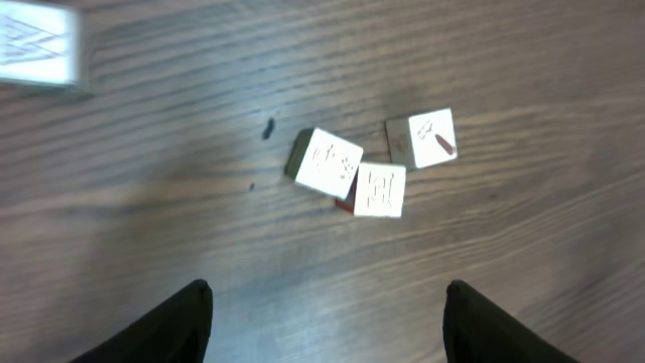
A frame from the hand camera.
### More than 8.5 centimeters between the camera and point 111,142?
yes

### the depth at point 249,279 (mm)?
about 197 millimeters

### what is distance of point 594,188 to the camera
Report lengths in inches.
about 10.9 inches

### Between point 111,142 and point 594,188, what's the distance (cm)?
about 35.9 centimeters

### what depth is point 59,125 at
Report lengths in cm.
about 16.0 centimeters

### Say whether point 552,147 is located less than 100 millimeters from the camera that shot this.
no

